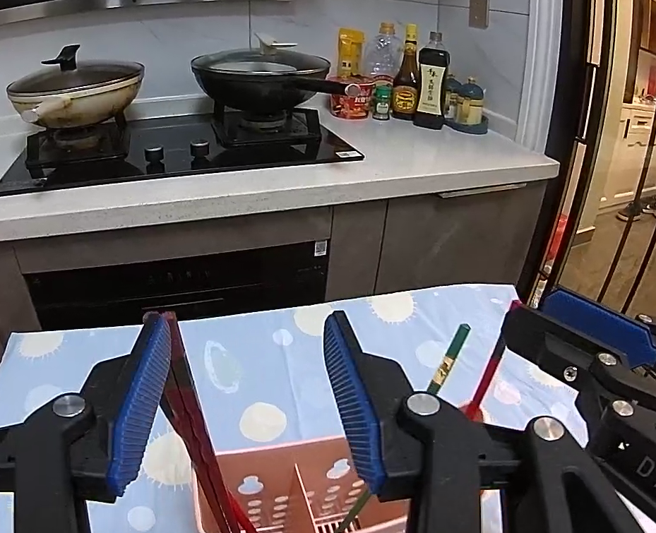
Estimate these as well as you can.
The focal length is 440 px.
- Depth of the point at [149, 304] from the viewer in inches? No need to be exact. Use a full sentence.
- The range from the camera to the point at [149, 304] is 31 inches.
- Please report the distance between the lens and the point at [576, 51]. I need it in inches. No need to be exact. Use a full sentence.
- The camera sees the point at [576, 51] at a depth of 35 inches.
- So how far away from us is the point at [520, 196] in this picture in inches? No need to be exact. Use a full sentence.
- From the lens, the point at [520, 196] is about 40 inches away.
